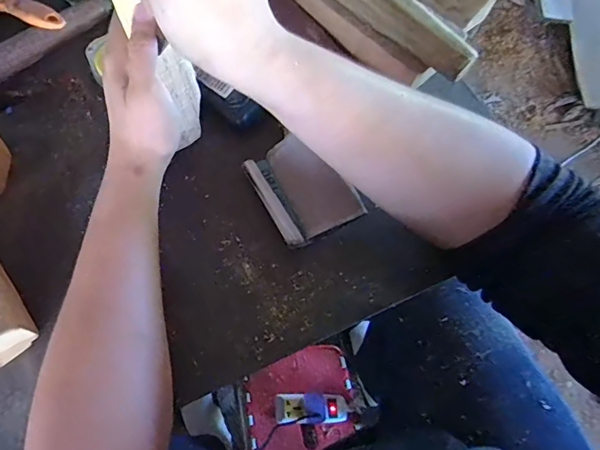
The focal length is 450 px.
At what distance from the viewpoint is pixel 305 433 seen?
0.84 m

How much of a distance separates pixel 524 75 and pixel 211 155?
143.8 centimetres

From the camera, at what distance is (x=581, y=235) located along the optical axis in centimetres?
31.9

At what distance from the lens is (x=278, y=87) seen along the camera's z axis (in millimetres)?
254

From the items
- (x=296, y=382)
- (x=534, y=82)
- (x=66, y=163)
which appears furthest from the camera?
(x=534, y=82)

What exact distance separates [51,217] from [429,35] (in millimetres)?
359

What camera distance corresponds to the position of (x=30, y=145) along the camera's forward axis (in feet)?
1.27

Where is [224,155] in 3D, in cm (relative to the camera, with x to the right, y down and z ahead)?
(-7.1, -6.3, 40.0)

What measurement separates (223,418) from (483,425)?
566mm

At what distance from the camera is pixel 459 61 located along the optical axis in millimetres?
391

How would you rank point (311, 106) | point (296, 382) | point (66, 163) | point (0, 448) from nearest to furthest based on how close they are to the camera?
point (311, 106), point (0, 448), point (66, 163), point (296, 382)

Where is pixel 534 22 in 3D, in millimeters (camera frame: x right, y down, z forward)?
(721, -640, 1519)

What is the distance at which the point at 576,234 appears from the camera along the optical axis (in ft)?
1.05

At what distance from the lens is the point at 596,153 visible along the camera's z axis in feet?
4.59

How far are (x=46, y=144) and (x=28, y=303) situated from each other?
0.504 ft

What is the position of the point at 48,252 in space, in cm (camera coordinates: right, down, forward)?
(-21.5, 2.4, 35.3)

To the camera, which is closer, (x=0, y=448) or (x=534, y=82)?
(x=0, y=448)

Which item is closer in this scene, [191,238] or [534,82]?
[191,238]

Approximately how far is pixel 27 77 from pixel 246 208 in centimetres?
26.7

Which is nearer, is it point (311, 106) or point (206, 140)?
point (311, 106)

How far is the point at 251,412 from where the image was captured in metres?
0.84

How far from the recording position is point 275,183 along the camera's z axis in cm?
39.8

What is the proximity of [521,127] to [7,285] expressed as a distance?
149.4 centimetres
